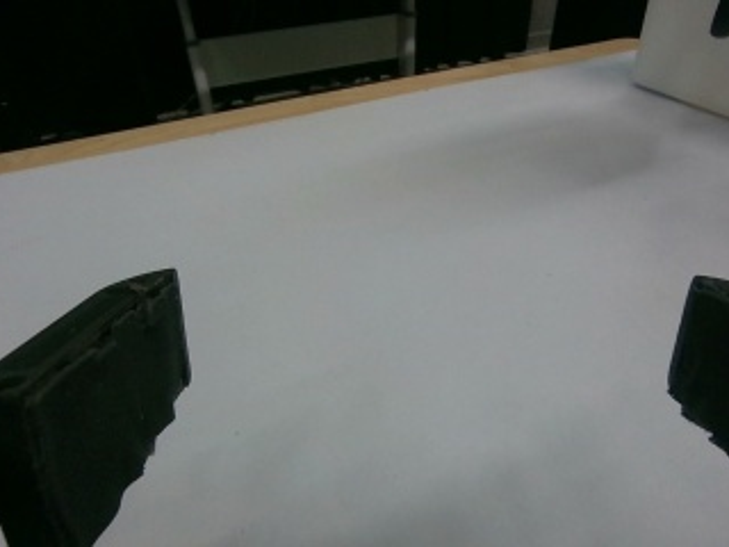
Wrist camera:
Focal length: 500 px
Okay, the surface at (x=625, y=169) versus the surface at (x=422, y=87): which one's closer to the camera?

the surface at (x=625, y=169)

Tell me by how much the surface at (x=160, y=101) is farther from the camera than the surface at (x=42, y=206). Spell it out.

one hundred thirty-five centimetres

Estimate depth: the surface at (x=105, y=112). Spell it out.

one hundred sixty-two centimetres

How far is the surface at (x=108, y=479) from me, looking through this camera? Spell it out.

seven centimetres

